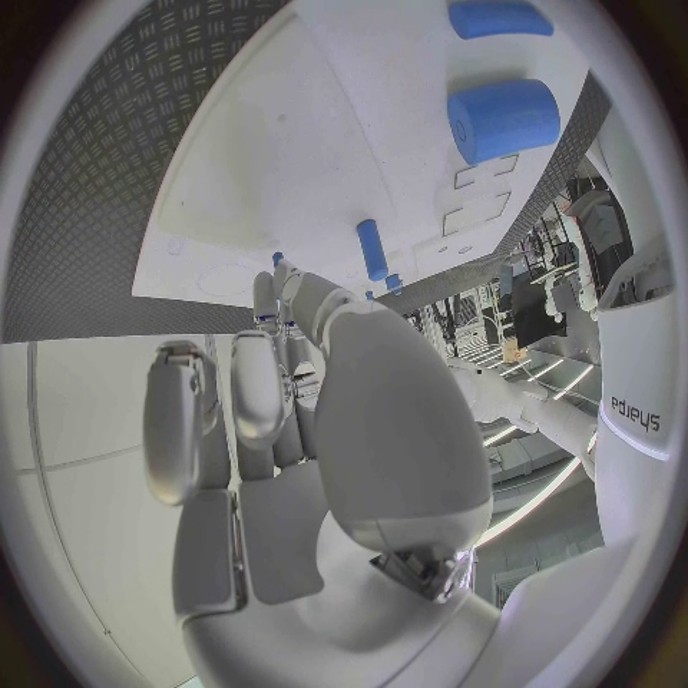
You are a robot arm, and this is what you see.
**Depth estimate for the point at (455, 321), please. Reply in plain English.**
The point at (455, 321) lies at roughly 0.73 m from the camera.

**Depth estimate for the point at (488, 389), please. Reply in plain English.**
The point at (488, 389) lies at roughly 0.34 m from the camera.

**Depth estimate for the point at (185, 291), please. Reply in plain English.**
The point at (185, 291) lies at roughly 0.17 m from the camera.

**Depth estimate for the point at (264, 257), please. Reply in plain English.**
The point at (264, 257) lies at roughly 0.16 m from the camera.

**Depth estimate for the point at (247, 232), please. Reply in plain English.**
The point at (247, 232) lies at roughly 0.13 m from the camera.

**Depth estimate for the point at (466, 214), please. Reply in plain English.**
The point at (466, 214) lies at roughly 0.14 m from the camera.

